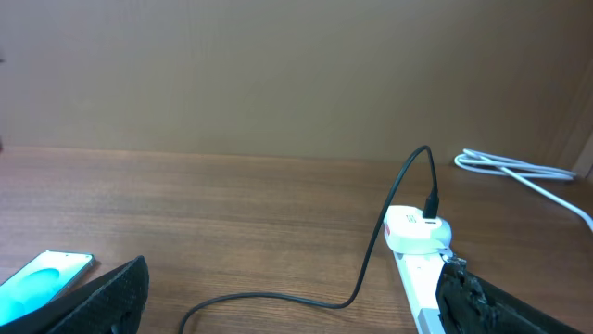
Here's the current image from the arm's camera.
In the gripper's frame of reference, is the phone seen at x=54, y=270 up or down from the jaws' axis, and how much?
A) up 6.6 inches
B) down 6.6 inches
B) down 6.6 inches
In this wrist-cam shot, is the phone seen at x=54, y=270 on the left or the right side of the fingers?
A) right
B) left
B) left
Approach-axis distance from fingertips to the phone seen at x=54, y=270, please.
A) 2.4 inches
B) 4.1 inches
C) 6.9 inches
C) 6.9 inches
